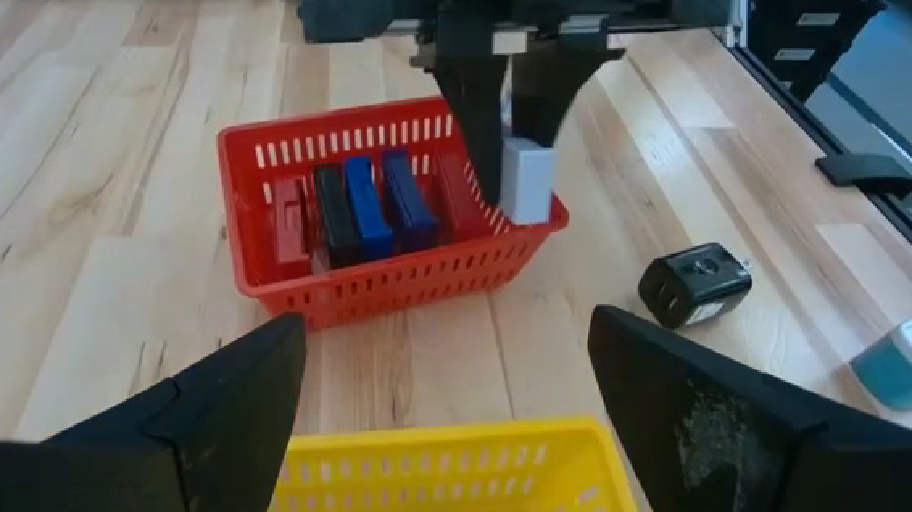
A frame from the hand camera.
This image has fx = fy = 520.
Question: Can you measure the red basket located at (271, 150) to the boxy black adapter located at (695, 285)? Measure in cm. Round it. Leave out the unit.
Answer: 23

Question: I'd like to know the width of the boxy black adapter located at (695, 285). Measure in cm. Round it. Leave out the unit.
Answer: 4

